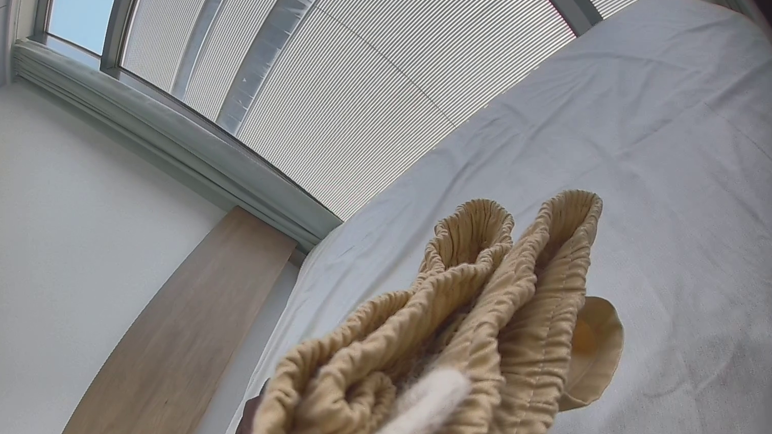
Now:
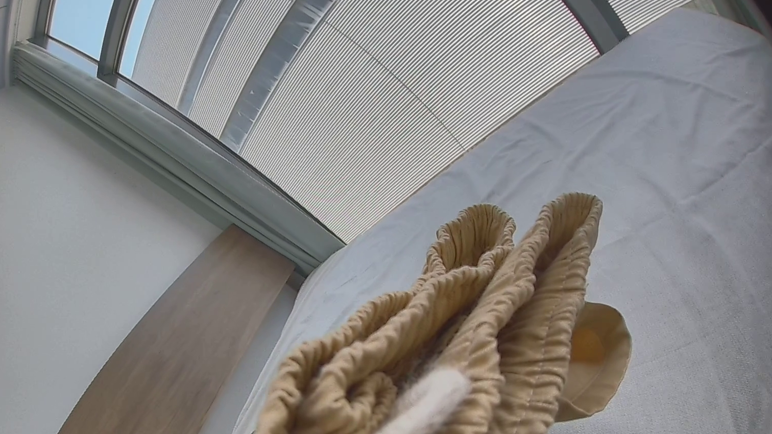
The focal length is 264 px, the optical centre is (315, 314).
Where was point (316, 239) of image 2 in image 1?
[316, 217]
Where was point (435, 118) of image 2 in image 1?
[426, 98]
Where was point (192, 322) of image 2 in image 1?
[203, 295]
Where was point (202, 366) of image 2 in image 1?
[215, 335]
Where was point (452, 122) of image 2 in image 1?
[442, 101]
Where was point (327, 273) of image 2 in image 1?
[327, 248]
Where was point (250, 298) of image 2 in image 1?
[256, 273]
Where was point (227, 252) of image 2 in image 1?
[233, 232]
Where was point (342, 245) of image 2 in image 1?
[340, 222]
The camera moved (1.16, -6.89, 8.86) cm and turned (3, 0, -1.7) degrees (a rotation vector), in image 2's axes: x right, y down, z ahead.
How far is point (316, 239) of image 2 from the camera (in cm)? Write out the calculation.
Same point in image 1: (316, 217)
Lens distortion: small
Without the rotation = (316, 217) rotated by (-3, 0, 1.7) degrees = (319, 232)
Shift in y = 232 - 239 = -7 px, too small to triangulate
Depth by eye ≈ 118.1 cm
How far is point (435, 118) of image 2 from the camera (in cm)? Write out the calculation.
Same point in image 1: (426, 98)
Lens distortion: too large to triangulate
Depth by eye ≈ 73.9 cm
